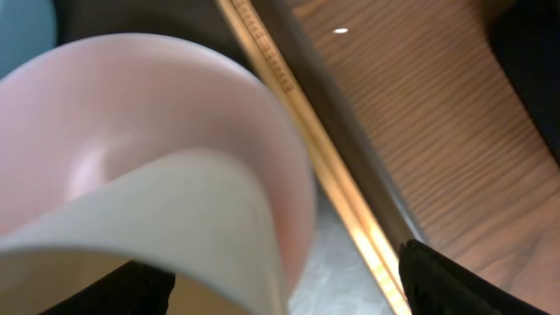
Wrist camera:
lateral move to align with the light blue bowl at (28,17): 11.8 centimetres left
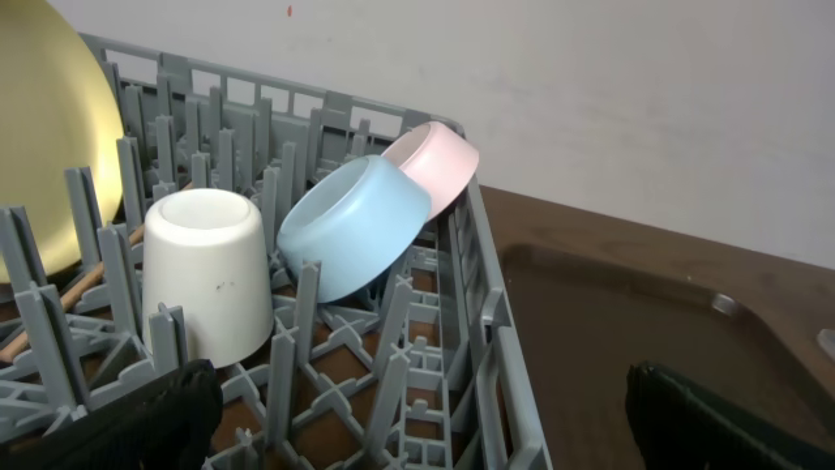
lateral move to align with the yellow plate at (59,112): 27.9 centimetres left
